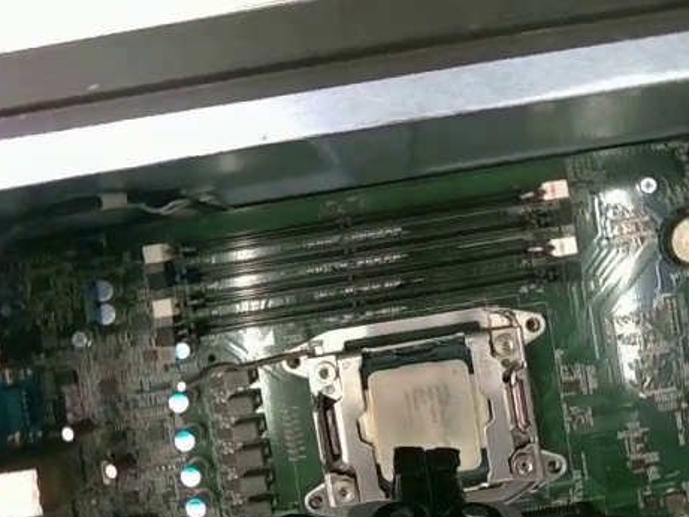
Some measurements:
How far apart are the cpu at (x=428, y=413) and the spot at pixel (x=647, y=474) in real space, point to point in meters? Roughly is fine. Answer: 0.09
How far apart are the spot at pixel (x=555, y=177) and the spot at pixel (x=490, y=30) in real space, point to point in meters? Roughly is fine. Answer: 0.16
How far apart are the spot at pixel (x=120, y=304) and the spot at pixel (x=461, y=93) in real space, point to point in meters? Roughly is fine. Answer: 0.19
